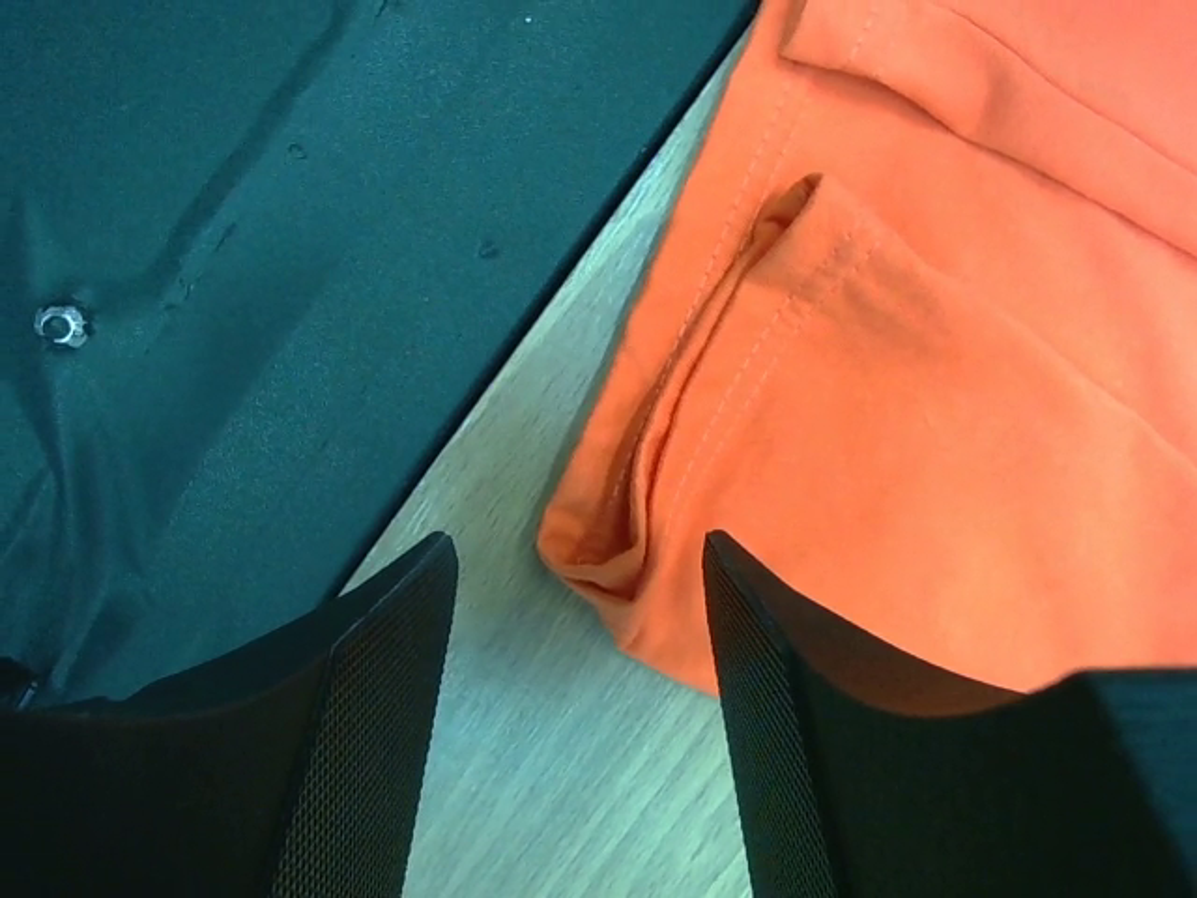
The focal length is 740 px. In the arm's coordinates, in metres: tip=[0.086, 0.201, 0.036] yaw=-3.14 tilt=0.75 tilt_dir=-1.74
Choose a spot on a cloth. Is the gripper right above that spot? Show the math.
Cloth: at (904, 369)
Where the gripper would land: (566, 526)
Offset right in the image: about 0.081 m
Offset up in the image: about 0.034 m
Image right, in the arm's axes = (cos(yaw), sin(yaw)) = (cos(-3.14), sin(-3.14)) = (-1.000, -0.002)
Image up, in the arm's axes = (-sin(yaw), cos(yaw)) = (0.002, -1.000)
Move = offset right * image right + offset up * image up = 0.081 * (-1.000, -0.002) + 0.034 * (0.002, -1.000) = (-0.081, -0.034) m
Target = tip + move = (0.086, 0.201) + (-0.081, -0.034) = (0.005, 0.167) m
Distance to move = sqrt((-0.081)^2 + (-0.034)^2) = 0.088 m
Lined up (within 0.02 m)? 0.088 >= 0.02, so no
